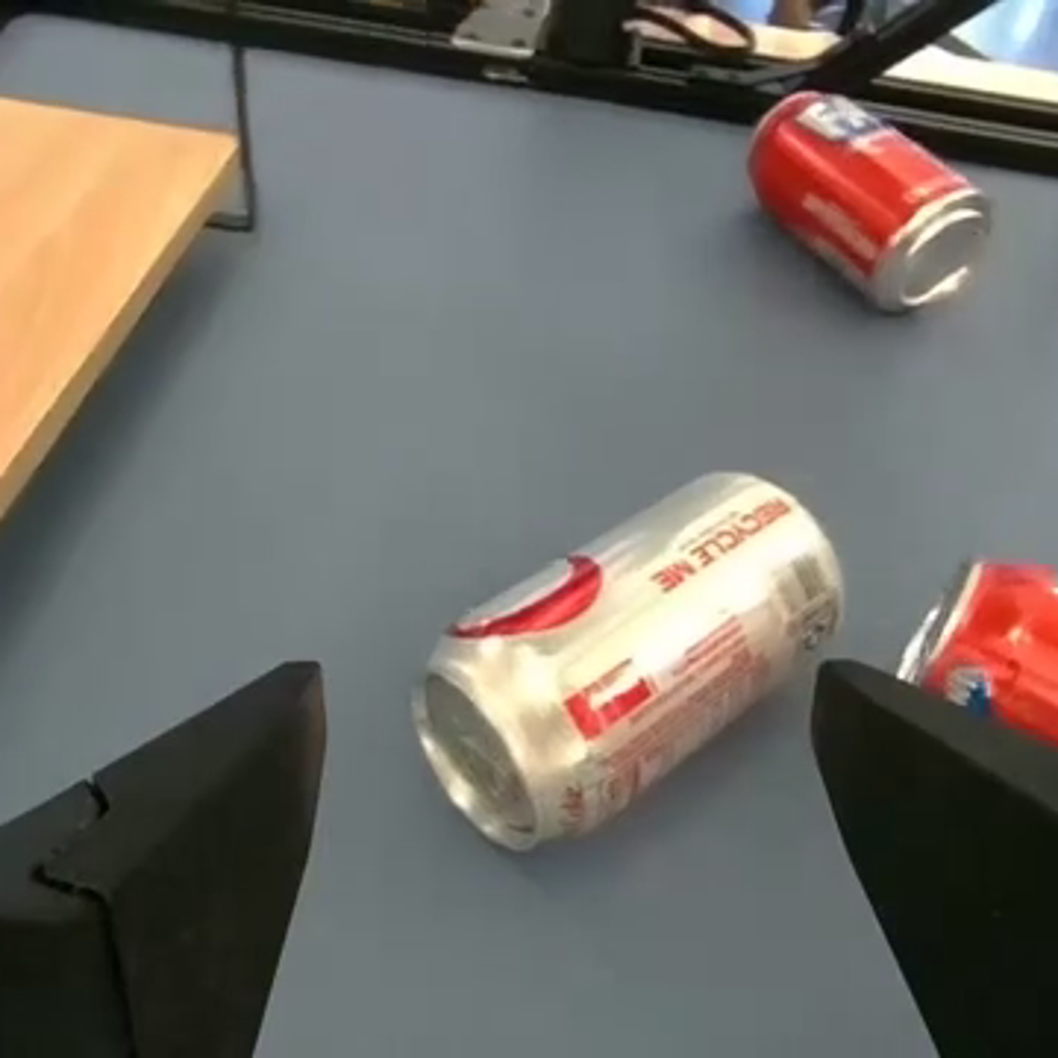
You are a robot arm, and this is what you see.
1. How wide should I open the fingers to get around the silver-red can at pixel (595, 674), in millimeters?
61 mm
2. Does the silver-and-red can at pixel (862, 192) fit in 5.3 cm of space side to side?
nope
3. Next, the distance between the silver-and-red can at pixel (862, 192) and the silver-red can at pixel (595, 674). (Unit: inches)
12.7 in
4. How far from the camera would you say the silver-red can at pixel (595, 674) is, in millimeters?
232 mm
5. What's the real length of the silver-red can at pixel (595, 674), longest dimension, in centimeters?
12.7 cm
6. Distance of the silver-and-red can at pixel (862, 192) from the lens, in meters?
0.442 m
